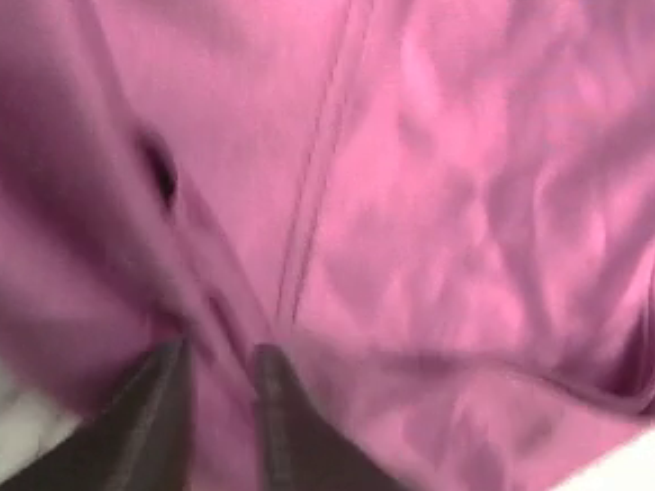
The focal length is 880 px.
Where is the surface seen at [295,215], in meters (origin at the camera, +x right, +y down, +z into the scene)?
(-0.006, -0.006, 0.172)

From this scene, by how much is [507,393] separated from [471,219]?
0.191ft

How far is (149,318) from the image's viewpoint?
151mm

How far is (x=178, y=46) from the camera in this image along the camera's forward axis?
0.140 meters

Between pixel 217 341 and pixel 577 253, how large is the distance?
121mm

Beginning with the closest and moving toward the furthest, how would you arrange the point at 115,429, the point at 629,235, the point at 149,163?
the point at 115,429
the point at 149,163
the point at 629,235

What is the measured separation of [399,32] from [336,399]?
85mm

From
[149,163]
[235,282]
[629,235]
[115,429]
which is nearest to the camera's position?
[115,429]

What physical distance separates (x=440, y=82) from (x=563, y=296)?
93mm

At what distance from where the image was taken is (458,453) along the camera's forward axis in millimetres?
238

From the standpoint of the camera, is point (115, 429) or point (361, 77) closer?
point (115, 429)

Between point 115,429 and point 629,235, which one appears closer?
point 115,429

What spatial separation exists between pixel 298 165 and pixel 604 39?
0.293 feet

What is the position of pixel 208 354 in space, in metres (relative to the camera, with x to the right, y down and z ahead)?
(-0.023, 0.020, 0.164)

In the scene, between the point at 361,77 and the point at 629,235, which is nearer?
the point at 361,77

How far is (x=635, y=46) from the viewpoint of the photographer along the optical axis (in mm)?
221

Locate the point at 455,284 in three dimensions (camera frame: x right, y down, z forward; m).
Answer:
(0.031, 0.010, 0.217)

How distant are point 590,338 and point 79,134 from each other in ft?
0.607

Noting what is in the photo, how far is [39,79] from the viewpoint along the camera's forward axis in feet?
0.403

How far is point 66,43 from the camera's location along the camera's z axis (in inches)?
4.80

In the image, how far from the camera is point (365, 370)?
21.0 cm

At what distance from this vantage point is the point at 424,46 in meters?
0.176

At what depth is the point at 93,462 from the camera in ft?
0.297
